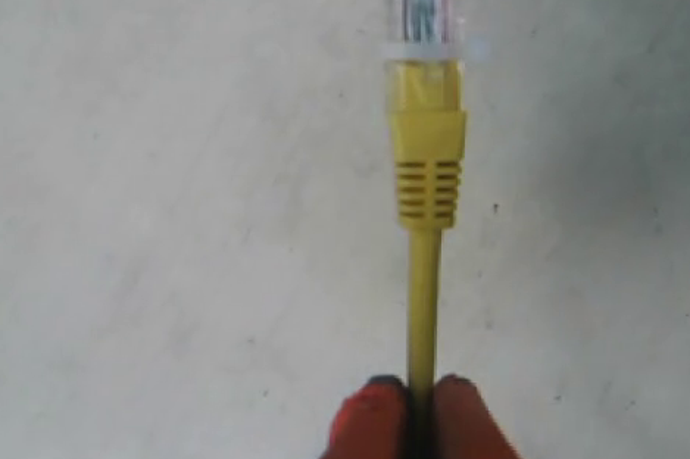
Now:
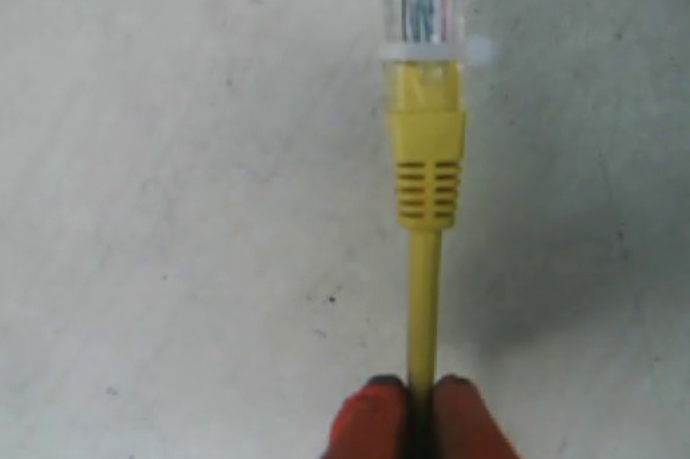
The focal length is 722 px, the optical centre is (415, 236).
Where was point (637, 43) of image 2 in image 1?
[665, 52]
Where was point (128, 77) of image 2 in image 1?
[255, 92]
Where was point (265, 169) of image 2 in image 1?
[360, 162]
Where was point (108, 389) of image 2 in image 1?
[240, 336]
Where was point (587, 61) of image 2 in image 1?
[623, 68]
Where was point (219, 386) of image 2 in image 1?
[325, 335]
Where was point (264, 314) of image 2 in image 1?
[360, 277]
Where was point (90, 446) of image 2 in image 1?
[226, 381]
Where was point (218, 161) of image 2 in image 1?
[324, 156]
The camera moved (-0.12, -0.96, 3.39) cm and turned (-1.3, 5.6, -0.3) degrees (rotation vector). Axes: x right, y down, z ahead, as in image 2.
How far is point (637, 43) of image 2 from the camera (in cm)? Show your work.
Match in image 1: (665, 52)
Lens distortion: small
Without the rotation = (665, 52) rotated by (1.3, -5.6, 0.3) degrees = (591, 41)
Disparity in x = 591 - 637 = -46 px
Pixels from centre = 591 - 415 = 176 px
Depth = (focal length * move right - pixels from centre * move ahead) / disparity = (722 * (-0.12) - 176 * 3.39) / (-46) = (-86.64 - 596.64) / (-46) = -683.28 / (-46) = 14.9 cm
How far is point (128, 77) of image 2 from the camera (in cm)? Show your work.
Match in image 1: (255, 92)
Lens distortion: small
Without the rotation = (255, 92) rotated by (1.3, -5.6, 0.3) degrees = (179, 70)
Disparity in x = 179 - 128 = 51 px
Pixels from centre = 179 - 415 = -236 px
Depth = (focal length * move right - pixels from centre * move ahead) / disparity = (722 * (-0.12) - (-236) * 3.39) / 51 = (-86.64 - (-800.04)) / 51 = 713.4 / 51 = 14.0 cm
